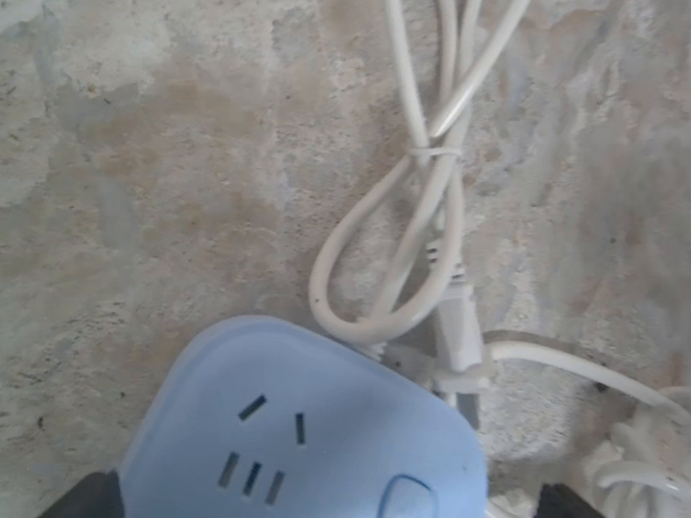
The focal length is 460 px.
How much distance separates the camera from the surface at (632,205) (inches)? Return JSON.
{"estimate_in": 8.4}

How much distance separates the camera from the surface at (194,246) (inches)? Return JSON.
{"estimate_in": 5.5}

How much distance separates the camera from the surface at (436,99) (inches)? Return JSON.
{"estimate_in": 7.0}

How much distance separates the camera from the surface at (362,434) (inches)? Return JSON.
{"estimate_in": 5.0}

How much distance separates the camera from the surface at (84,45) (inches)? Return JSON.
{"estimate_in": 5.2}

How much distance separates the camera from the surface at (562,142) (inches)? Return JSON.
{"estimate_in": 7.8}

